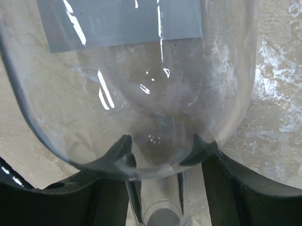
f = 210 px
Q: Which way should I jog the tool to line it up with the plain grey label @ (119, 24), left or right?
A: left
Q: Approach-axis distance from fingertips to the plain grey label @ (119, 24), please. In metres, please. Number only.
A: 0.044
